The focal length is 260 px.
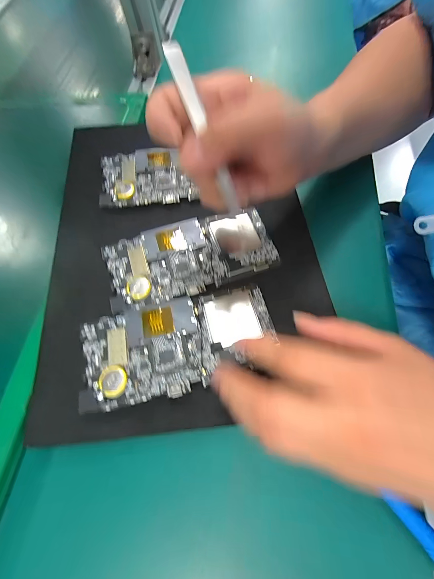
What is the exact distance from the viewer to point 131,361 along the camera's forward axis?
0.201 m

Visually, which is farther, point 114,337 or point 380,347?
point 114,337

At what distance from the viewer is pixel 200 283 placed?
0.230 meters

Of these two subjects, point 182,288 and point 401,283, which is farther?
point 401,283

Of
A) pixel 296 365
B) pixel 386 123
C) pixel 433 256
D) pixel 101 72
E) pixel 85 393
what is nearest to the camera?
pixel 296 365

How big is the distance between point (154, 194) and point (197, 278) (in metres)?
0.110

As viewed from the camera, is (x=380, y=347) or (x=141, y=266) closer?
(x=380, y=347)

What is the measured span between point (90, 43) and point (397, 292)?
1229mm

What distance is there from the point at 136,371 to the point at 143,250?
11.0cm

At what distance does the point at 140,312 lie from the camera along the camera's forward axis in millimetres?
219

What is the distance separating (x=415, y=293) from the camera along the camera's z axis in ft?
0.892

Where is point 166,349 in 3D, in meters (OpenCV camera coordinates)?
(-0.041, 0.049, 0.206)

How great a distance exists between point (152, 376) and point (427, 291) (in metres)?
0.287

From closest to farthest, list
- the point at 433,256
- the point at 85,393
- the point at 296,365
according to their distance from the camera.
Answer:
the point at 296,365, the point at 433,256, the point at 85,393

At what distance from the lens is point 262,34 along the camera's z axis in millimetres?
1021

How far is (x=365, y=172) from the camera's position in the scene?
0.268 m

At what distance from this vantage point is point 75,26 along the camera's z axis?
0.823 meters

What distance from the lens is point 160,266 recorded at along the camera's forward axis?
23.7cm

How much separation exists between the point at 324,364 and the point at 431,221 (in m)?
0.114

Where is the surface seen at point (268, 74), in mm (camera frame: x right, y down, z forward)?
(239, -1005, 1198)

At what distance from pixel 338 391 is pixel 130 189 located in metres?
0.260

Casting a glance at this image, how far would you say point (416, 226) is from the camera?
6.65 inches

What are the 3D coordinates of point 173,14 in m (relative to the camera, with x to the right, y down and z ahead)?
(-0.118, -0.745, 0.697)
